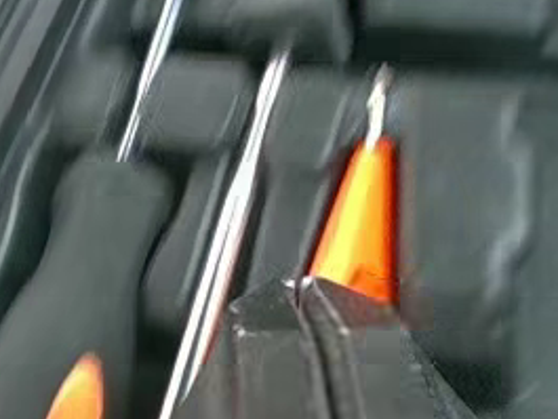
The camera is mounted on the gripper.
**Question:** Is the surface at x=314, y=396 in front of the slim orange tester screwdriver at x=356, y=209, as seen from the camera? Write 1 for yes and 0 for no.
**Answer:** 1

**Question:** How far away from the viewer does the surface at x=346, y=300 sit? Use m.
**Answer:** 0.091

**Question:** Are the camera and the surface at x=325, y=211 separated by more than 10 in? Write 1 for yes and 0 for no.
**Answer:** 0

